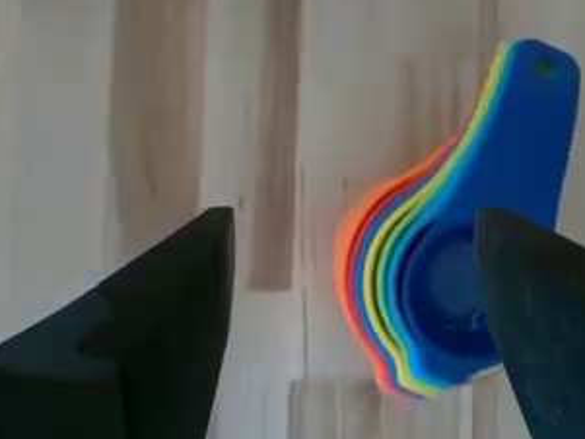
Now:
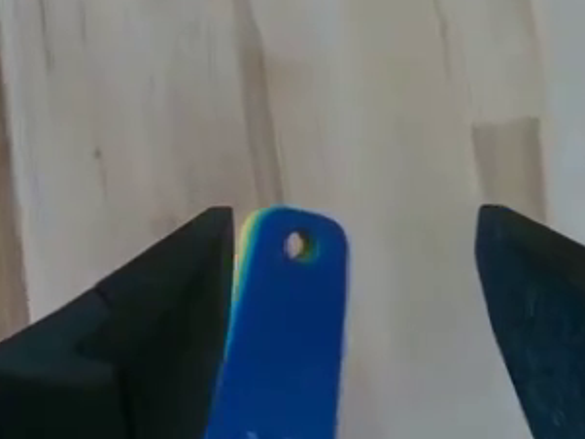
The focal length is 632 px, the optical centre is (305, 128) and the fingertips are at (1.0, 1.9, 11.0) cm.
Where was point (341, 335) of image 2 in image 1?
[567, 139]
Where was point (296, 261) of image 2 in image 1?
[542, 77]
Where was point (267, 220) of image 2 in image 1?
[520, 48]
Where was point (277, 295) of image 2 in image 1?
[526, 99]
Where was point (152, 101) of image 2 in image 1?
out of view
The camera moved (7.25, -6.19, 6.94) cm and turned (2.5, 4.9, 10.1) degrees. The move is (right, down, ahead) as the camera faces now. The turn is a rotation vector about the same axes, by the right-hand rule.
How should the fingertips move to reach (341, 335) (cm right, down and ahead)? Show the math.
Same point in image 1: (567, 139)
Lens distortion: small
With the camera's turn undone = (567, 139) rotated by (-2.5, -4.9, -10.1) degrees = (506, 126)
Disparity in y = 126 - 335 = -209 px
Pixels from centre = 126 - 128 = -2 px
Depth = (focal length * move down - pixels from centre * move ahead) / disparity = (632 * (-6.19) - (-2) * 6.94) / (-209) = (-3912.08 - (-13.88)) / (-209) = -3898.2 / (-209) = 18.7 cm
Right of the camera = (x - centre x) * depth / focal length = (341 - 305) * 18.7 / 632 = 1.1 cm
Down from the camera = (y - centre y) * depth / focal length = (335 - 128) * 18.7 / 632 = 6.1 cm
From the fingertips = (right, down, depth) - fingertips = (1.1, 6.1, 18.7) - (1.0, 1.9, 11.0) = (0.1, 4.2, 7.7) cm
Between the fingers? no
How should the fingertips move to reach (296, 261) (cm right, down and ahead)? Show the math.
Same point in image 1: (542, 77)
Lens distortion: small
With the camera's turn undone = (542, 77) rotated by (-2.5, -4.9, -10.1) degrees = (472, 71)
Disparity in y = 71 - 261 = -190 px
Pixels from centre = 71 - 128 = -57 px
Depth = (focal length * move down - pixels from centre * move ahead) / disparity = (632 * (-6.19) - (-57) * 6.94) / (-190) = (-3912.08 - (-395.58)) / (-190) = -3516.5 / (-190) = 18.5 cm
Right of the camera = (x - centre x) * depth / focal length = (296 - 305) * 18.5 / 632 = -0.3 cm
Down from the camera = (y - centre y) * depth / focal length = (261 - 128) * 18.5 / 632 = 3.9 cm
From the fingertips = (right, down, depth) - fingertips = (-0.3, 3.9, 18.5) - (1.0, 1.9, 11.0) = (-1.3, 2.0, 7.5) cm
Between the fingers? no
